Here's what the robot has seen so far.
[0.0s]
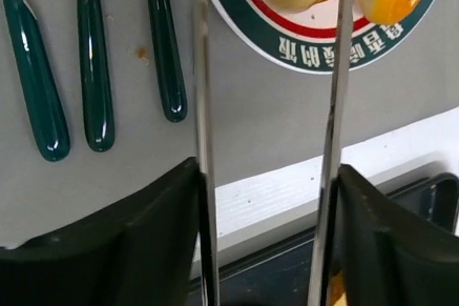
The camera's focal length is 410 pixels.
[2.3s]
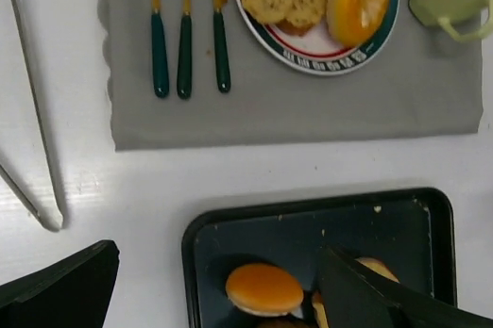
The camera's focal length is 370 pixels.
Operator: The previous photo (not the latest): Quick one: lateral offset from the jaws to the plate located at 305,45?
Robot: right 1.8 centimeters
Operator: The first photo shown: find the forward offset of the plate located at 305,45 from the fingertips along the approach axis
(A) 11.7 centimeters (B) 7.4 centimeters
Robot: A
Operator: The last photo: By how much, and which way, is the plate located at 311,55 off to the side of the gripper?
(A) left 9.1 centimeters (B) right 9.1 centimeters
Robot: B
